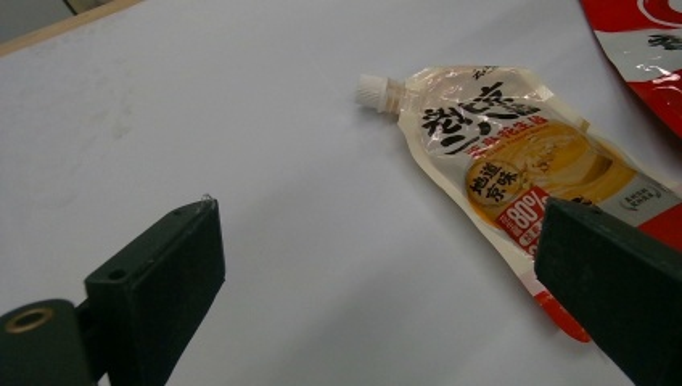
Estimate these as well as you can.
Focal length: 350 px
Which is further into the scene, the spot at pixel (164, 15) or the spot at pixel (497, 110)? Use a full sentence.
Of the spot at pixel (164, 15) and the spot at pixel (497, 110), the more distant from the viewpoint is the spot at pixel (164, 15).
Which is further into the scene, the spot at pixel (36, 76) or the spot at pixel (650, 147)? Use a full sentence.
Of the spot at pixel (36, 76) and the spot at pixel (650, 147), the more distant from the viewpoint is the spot at pixel (36, 76).
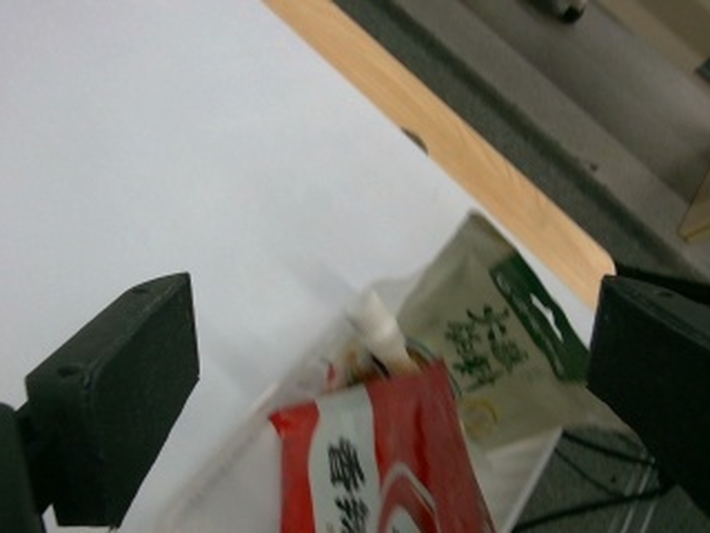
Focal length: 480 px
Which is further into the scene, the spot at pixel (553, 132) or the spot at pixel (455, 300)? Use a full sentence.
Of the spot at pixel (553, 132) and the spot at pixel (455, 300), the more distant from the viewpoint is the spot at pixel (553, 132).
